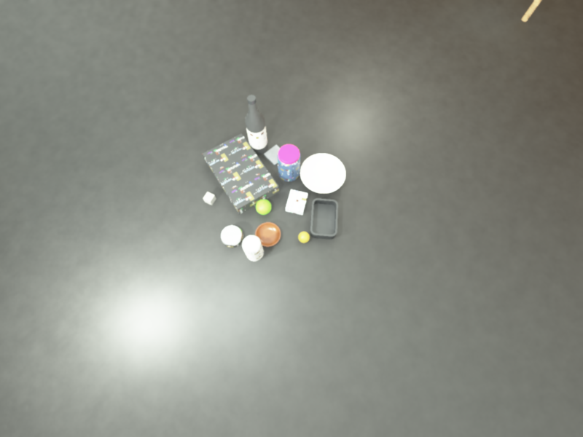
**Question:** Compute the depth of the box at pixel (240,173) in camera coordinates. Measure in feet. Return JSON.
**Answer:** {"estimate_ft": 4.3}

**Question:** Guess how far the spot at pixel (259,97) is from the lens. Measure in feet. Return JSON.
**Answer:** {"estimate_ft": 5.0}

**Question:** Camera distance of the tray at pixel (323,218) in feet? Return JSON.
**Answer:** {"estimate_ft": 4.2}

